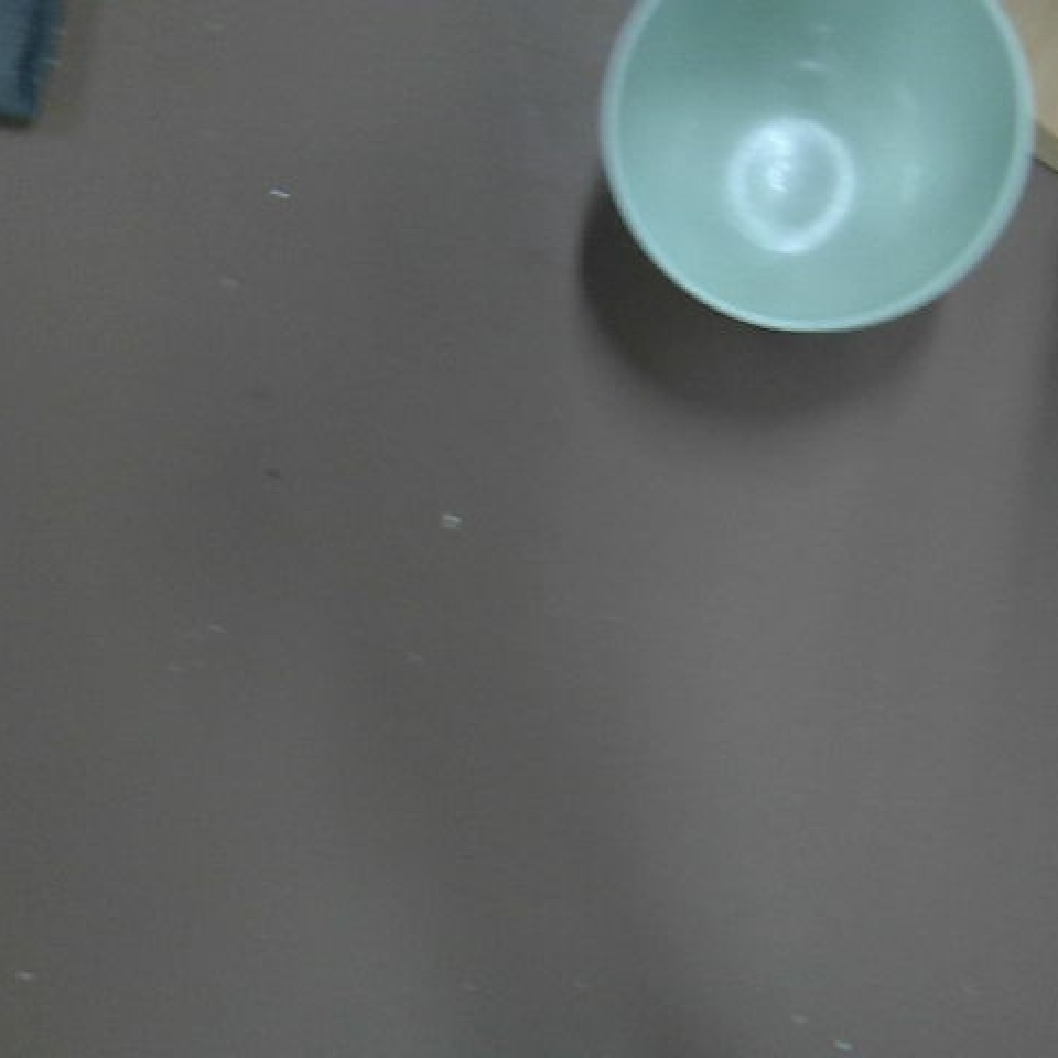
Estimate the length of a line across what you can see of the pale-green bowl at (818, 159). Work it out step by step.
True size: about 13.3 cm
Opposite edges: (605, 165), (1028, 165)
Size in the image = 1028 - 605 = 423 px
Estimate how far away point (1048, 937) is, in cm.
37.8
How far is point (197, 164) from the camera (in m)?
0.376
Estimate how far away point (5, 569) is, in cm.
37.8
